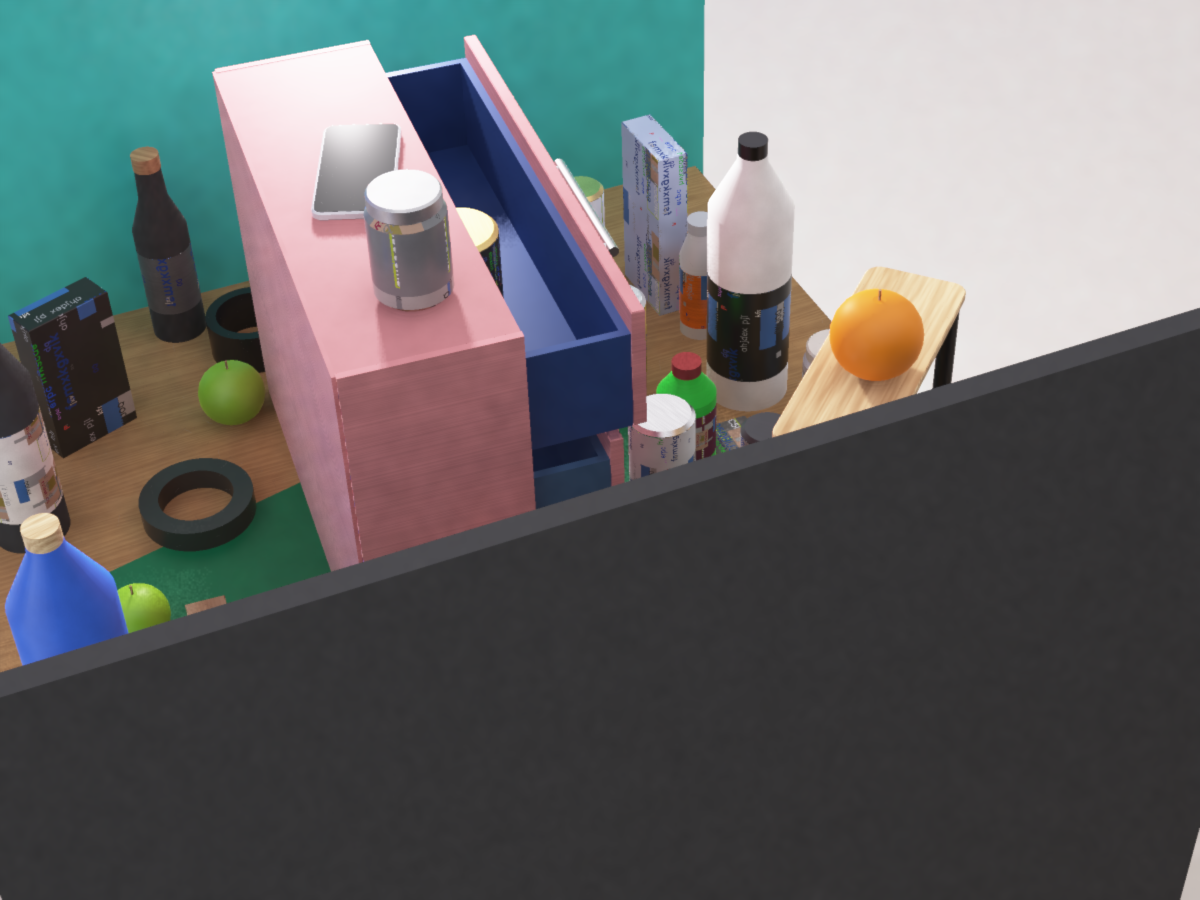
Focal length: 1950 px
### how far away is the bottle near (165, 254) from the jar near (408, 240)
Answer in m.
roughly 0.69 m

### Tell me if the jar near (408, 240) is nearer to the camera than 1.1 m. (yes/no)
no

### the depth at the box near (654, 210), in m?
roughly 2.14 m

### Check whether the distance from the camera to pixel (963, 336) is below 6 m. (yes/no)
yes

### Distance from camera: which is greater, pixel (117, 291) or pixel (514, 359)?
pixel (117, 291)

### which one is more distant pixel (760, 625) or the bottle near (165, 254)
the bottle near (165, 254)

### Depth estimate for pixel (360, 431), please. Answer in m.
roughly 1.55 m

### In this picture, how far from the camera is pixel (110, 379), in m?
roughly 2.06 m

